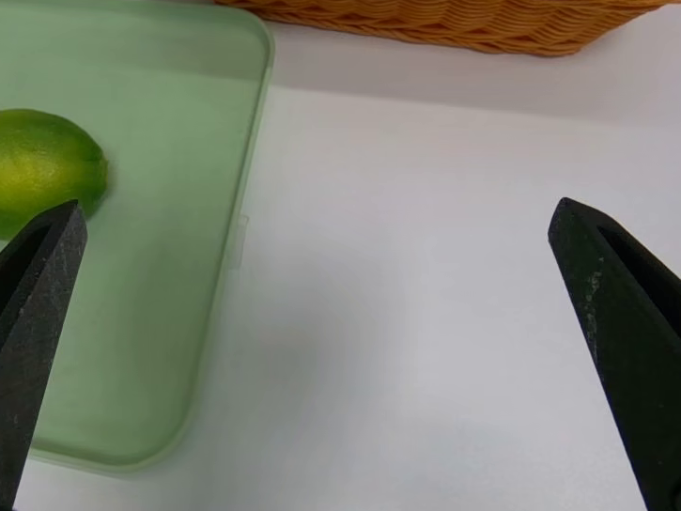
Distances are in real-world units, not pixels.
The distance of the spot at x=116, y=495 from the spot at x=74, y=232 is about 207mm.
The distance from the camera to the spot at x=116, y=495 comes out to 272mm.
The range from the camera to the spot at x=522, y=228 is 329mm.
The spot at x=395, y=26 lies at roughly 356mm from the camera.
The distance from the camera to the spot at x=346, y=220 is 327mm.
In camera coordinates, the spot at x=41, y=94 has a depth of 347mm.
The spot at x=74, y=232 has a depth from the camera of 108mm.
